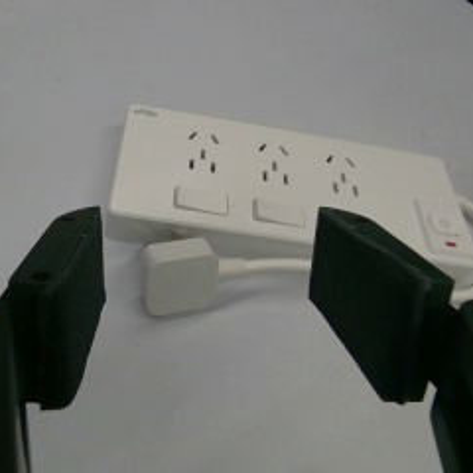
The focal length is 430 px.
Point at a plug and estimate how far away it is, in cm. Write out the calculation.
Position in the image: (180, 265)
Edge pixels: (145, 279), (218, 274)
Size in the image = √((218 - 145)² + (279 - 274)²) = 73 px
Actual size ≈ 3.6 cm
Depth = focal length · actual size / size in the image = 430 · 3.6 / 73 = 21.2 cm
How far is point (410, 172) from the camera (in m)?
0.273
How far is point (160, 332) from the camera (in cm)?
21.6
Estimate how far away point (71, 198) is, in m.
0.252
